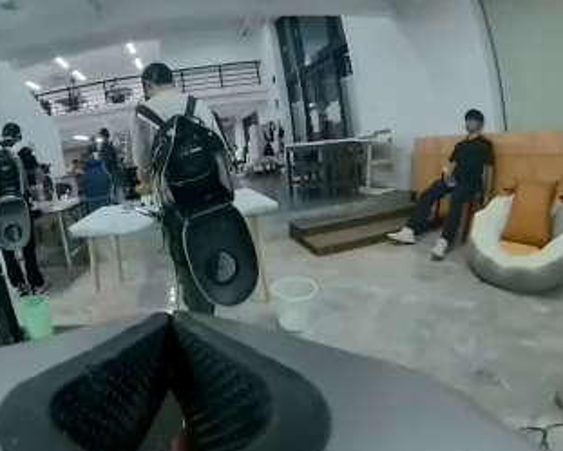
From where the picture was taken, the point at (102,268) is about 256.9 centimeters away.
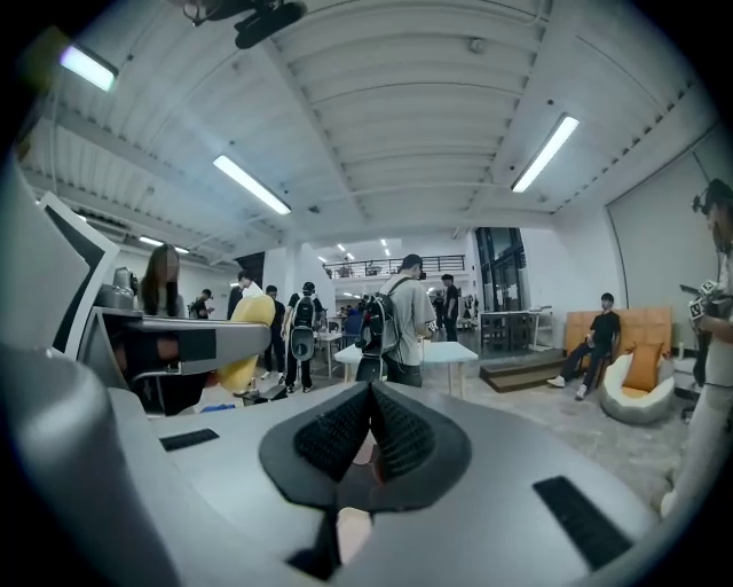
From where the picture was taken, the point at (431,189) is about 236.9 centimeters away.
